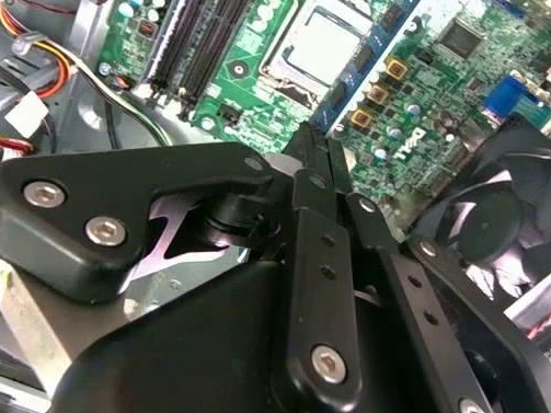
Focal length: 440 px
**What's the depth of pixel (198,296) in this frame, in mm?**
approx. 77 mm

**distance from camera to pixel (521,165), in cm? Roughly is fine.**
approx. 20 cm

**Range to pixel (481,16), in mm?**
approx. 240 mm

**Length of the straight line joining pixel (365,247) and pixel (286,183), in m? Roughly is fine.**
approx. 0.03 m

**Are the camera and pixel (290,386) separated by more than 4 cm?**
yes

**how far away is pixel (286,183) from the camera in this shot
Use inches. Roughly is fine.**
approx. 5 in

